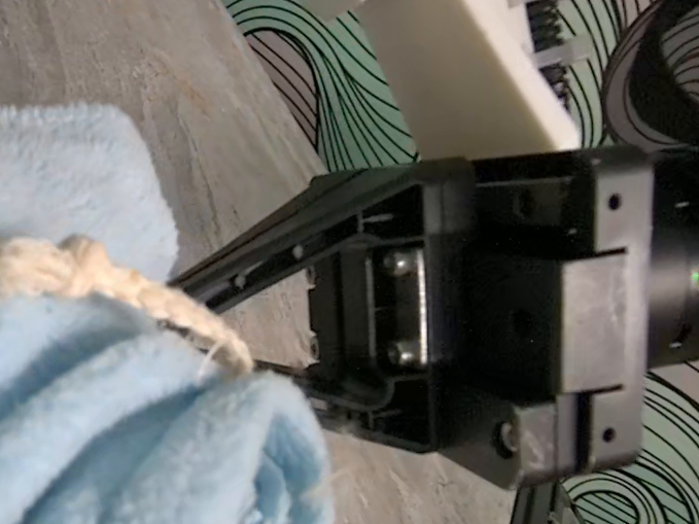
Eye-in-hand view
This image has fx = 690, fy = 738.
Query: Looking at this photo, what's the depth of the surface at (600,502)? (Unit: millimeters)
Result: 760 mm
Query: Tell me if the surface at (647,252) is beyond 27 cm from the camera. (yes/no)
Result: No
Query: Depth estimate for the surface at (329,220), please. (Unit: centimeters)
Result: 17.3 cm
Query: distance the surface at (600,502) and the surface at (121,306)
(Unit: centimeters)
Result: 75.2 cm
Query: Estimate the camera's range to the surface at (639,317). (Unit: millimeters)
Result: 167 mm
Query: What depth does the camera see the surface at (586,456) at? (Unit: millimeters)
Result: 165 mm
